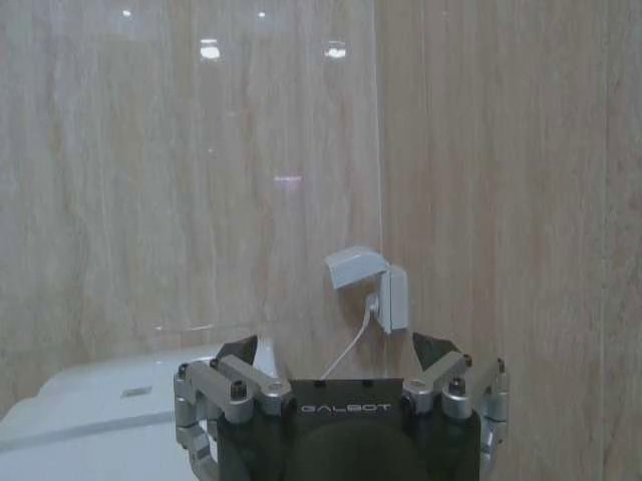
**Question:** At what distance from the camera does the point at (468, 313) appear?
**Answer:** 0.457 m.

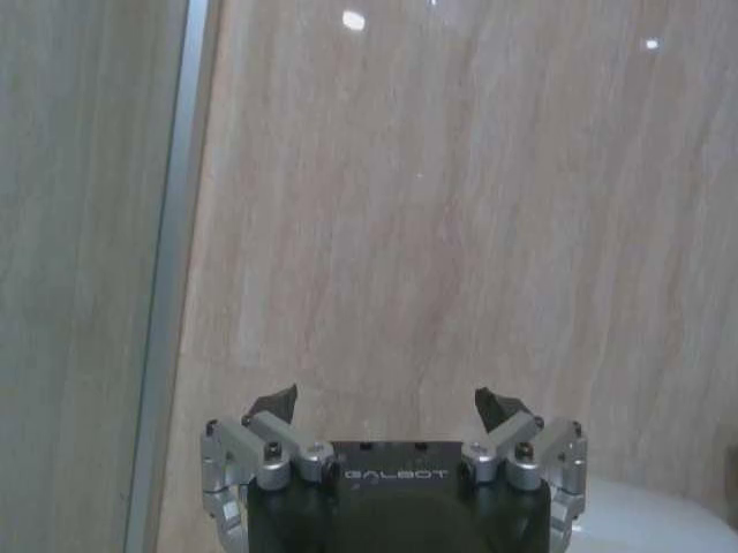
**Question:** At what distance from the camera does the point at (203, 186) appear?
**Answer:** 0.528 m.

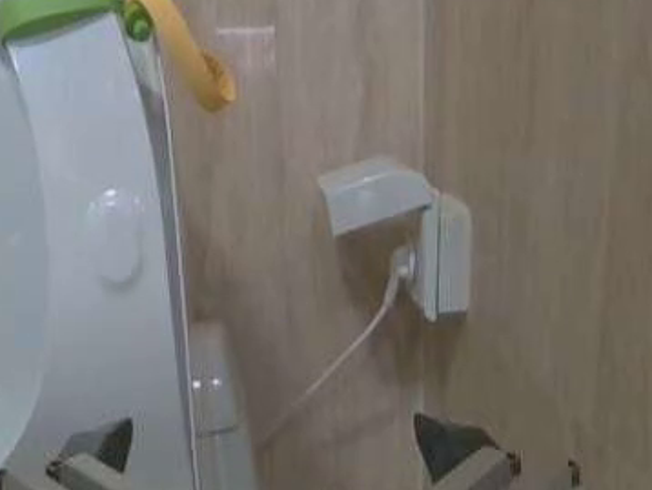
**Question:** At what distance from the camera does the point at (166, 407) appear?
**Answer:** 0.379 m.

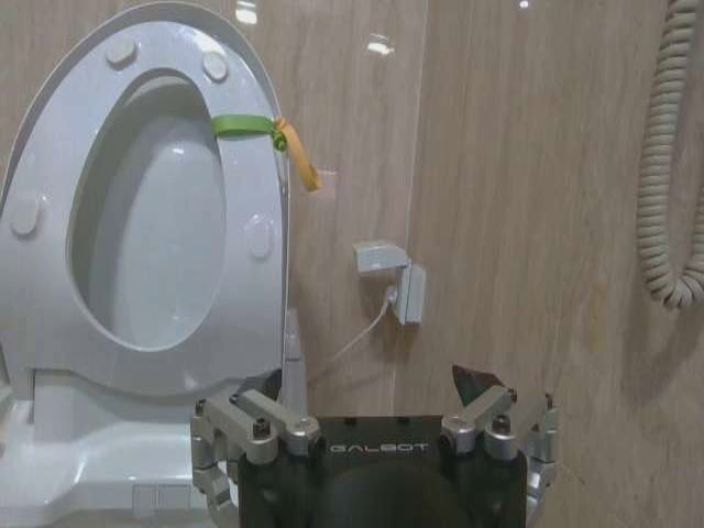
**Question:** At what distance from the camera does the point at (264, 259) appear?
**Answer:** 0.489 m.

